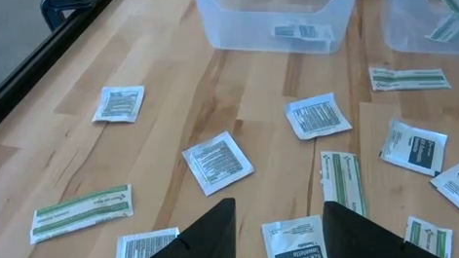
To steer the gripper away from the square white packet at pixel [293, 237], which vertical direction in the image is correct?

up

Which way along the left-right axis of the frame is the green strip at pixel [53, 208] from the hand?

left

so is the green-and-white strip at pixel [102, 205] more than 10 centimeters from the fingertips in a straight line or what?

Yes

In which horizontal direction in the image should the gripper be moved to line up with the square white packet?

right

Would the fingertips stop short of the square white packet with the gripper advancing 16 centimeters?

No

